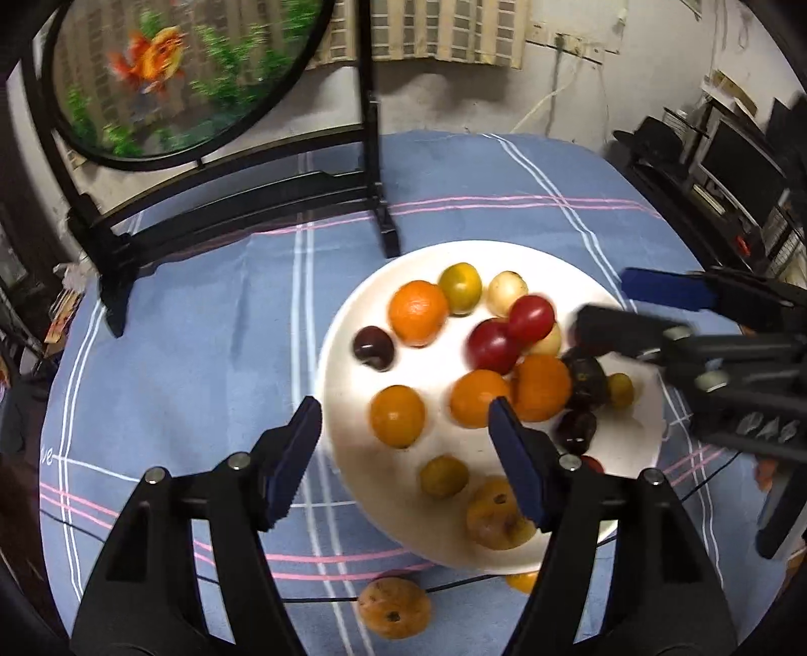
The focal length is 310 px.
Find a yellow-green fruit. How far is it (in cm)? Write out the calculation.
Pixel: (460, 283)
Endpoints: (451, 265), (472, 310)
Size in pixels = sqrt((472 - 451)^2 + (310 - 265)^2) = 50 px
Actual size ≈ 3.9 cm
Distance = focal length * actual size / size in pixels = 310 * 3.9 / 50 = 24.2 cm
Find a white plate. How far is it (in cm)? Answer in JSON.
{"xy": [379, 475], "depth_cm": 17.0}
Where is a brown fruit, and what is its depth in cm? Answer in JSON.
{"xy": [497, 525], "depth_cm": 12.8}
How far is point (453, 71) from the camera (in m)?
0.694
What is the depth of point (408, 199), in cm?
34.2
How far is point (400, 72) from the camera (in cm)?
68.4
